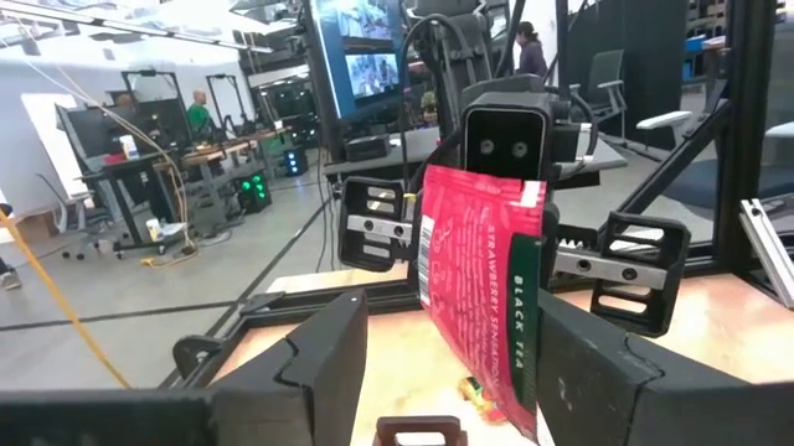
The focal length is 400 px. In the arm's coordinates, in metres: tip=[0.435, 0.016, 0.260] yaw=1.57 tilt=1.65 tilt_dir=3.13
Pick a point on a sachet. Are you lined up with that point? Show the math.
Sachet: pixel (483, 297)
Where the gripper would land if lowered straight down: below the picture
Error right in the picture ≈ 0.012 m
Error up in the picture ≈ -0.001 m
Picture right, in the arm's axes = (cos(yaw), sin(yaw)) = (cos(1.57), sin(1.57)) = (0.001, 1.000)
Picture up, in the arm's axes = (-sin(yaw), cos(yaw)) = (-1.000, 0.001)
Move = error right × picture right + error up × picture up = 0.012 × (0.001, 1.000) + (-0.001) × (-1.000, 0.001) = (0.001, 0.012) m
New position = tip + move = (0.435, 0.016) + (0.001, 0.012) = (0.436, 0.028) m
Length of the move = √(0.001² + 0.012²) = 0.012 m
Lined up (within 0.02 m)? 0.012 < 0.02, so yes
